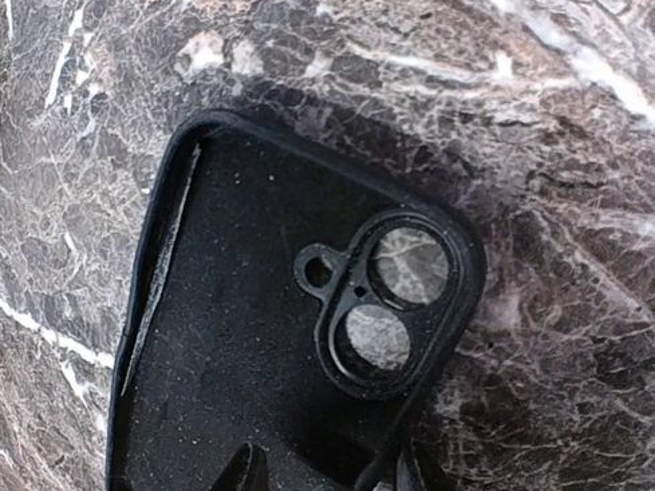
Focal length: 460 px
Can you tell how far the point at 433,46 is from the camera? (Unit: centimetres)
8.3 centimetres

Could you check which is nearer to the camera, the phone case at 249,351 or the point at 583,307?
The point at 583,307

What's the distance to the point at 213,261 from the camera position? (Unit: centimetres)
10.9 centimetres

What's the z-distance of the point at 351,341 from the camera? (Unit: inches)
3.9 inches

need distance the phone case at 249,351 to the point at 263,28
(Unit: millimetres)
77 millimetres

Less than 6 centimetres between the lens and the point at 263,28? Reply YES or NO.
NO

